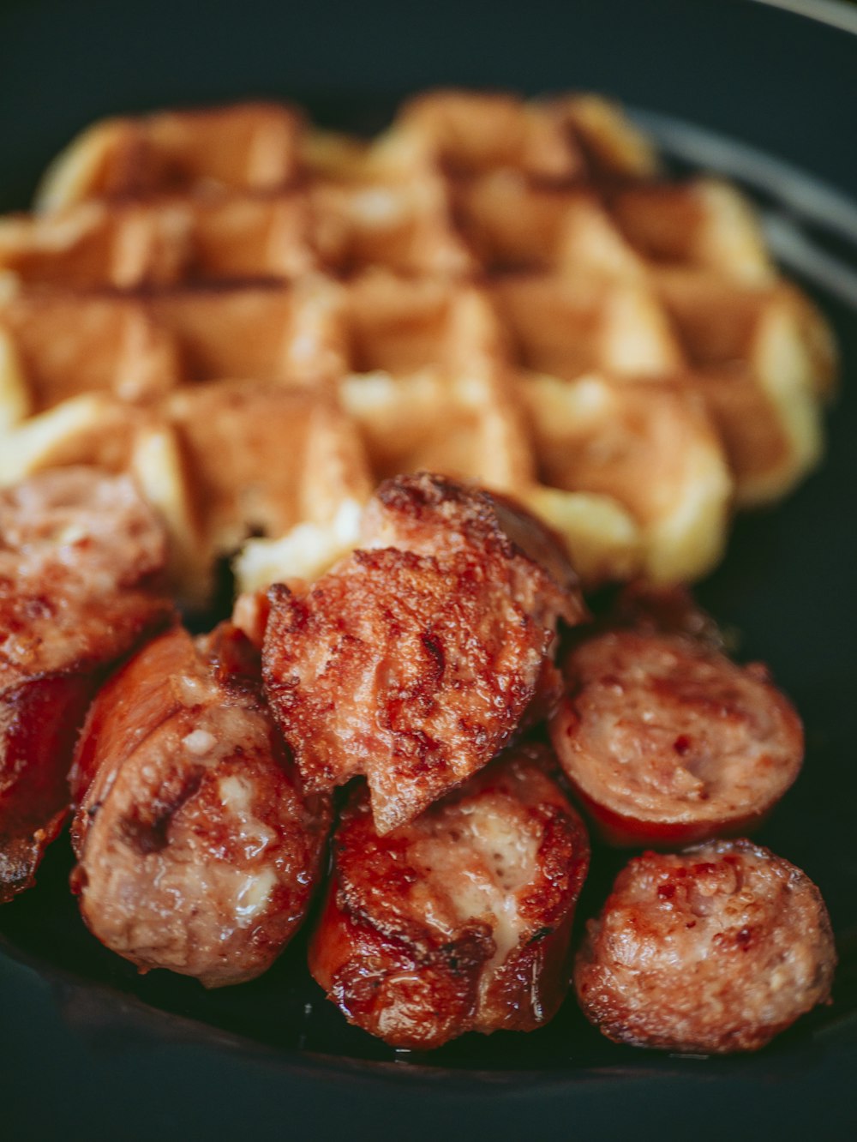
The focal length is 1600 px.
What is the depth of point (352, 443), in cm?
19.4
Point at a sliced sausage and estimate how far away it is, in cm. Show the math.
Location: (422, 646)
Endpoints: (315, 786), (520, 512)
Apparent size = sqrt((520 - 315)^2 + (786 - 512)^2) = 342 px
Physical size: about 3.3 cm
Distance = focal length * physical size / apparent size = 1600 * 3.3 / 342 = 15.4 cm
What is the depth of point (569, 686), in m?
0.166
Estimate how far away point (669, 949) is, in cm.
14.9
